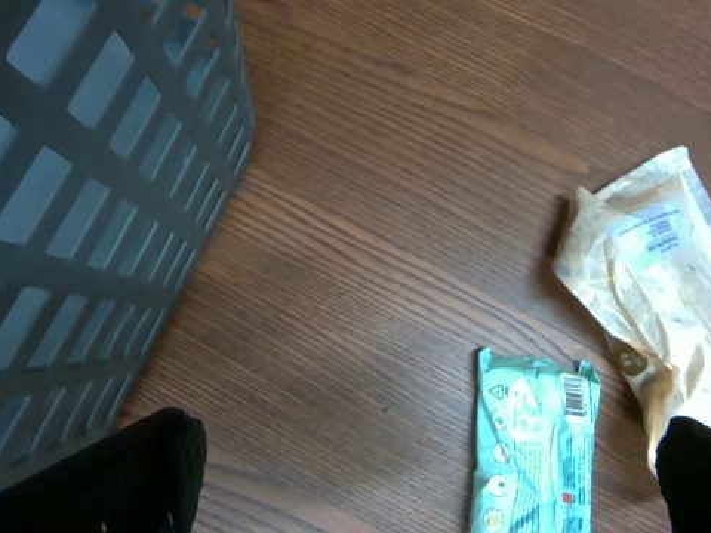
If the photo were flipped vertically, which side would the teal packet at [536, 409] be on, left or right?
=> right
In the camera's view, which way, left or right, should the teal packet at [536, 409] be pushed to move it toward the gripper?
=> left
